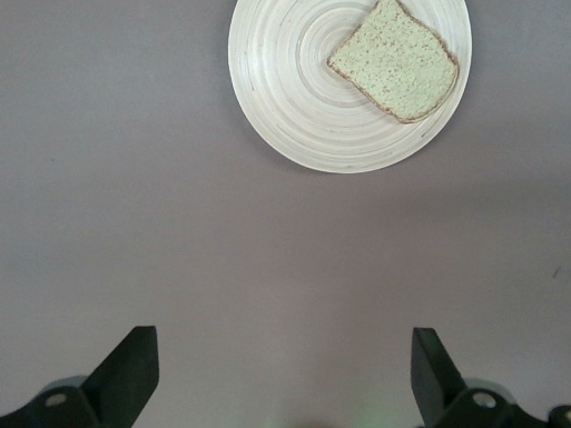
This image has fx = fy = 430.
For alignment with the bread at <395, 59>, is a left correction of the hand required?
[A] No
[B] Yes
[A] No
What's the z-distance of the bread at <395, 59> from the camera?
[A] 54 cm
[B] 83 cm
[A] 54 cm
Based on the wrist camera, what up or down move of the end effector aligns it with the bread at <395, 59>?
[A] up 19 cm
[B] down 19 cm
[A] up 19 cm
